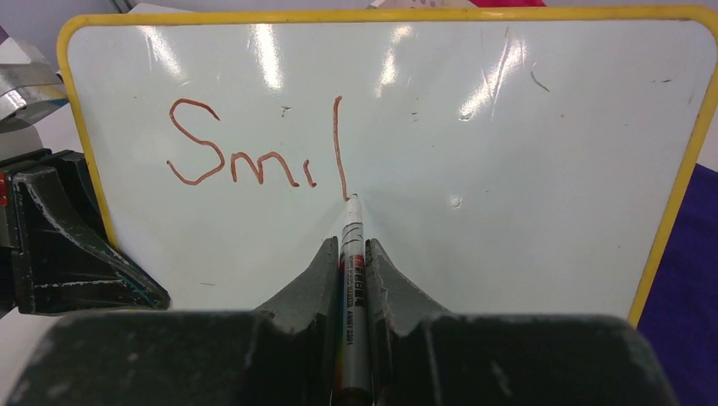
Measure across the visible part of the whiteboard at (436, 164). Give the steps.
Real size ≈ 35.4 cm
Edges: (91, 167), (694, 162)
Apparent size = √((694 − 91)² + (167 − 162)²) = 603 px
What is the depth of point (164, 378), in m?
0.031
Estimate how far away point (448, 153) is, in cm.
20.3
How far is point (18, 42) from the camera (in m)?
0.222
